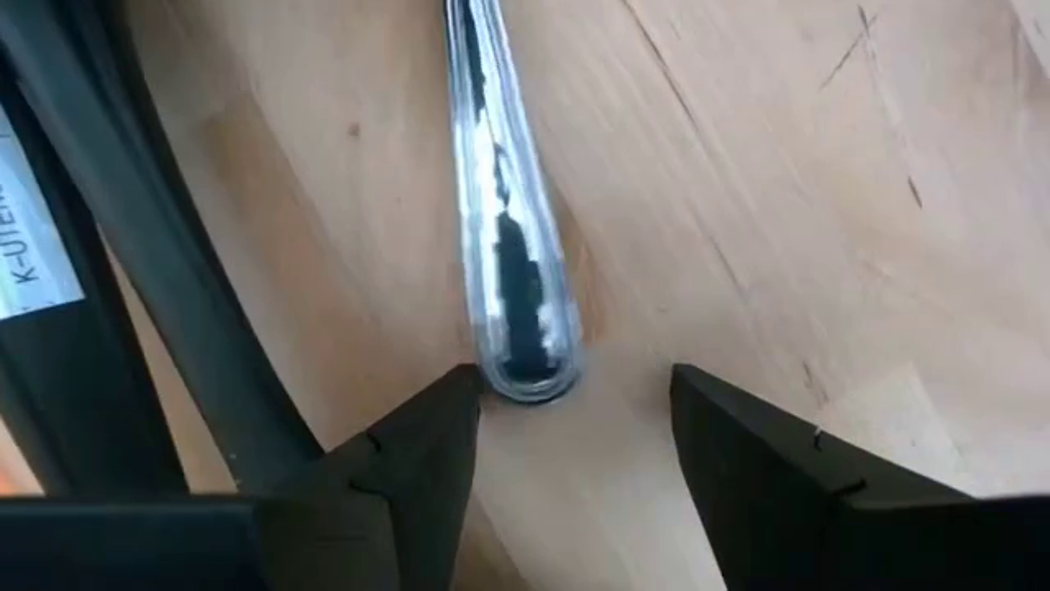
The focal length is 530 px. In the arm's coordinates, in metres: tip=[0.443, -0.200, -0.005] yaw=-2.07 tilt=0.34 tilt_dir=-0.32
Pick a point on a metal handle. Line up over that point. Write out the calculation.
Metal handle: at (519, 297)
Going straight down, the gripper lands at: (578, 393)
Gap right in the image ≈ -0.012 m
Gap up in the image ≈ 0.020 m
Image right, in the arm's axes = (cos(yaw), sin(yaw)) = (cos(-2.07), sin(-2.07)) = (-0.479, -0.878)
Image up, in the arm's axes = (-sin(yaw), cos(yaw)) = (0.878, -0.479)
Move = gap right × image right + gap up × image up = -0.012 × (-0.479, -0.878) + 0.020 × (0.878, -0.479) = (0.023, 0.001) m
New position = tip + move = (0.443, -0.200) + (0.023, 0.001) = (0.466, -0.199) m
Distance to move = √(0.023² + 0.001²) = 0.023 m
Lined up before the move (within 0.02 m)? 0.023 ≥ 0.02, so no
